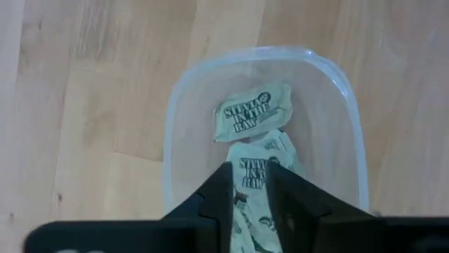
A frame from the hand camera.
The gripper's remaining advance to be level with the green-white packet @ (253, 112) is 0.043 m.
